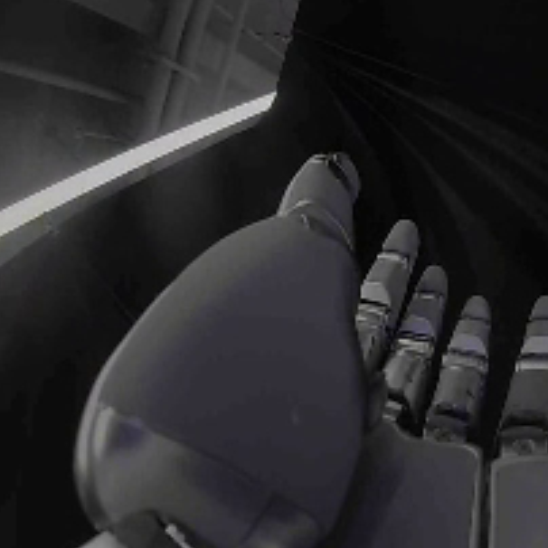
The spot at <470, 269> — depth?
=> around 63 centimetres
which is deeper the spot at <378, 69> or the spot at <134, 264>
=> the spot at <378, 69>
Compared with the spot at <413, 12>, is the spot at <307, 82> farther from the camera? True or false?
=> true
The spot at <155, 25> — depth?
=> around 210 centimetres
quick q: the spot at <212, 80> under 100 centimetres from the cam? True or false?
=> false
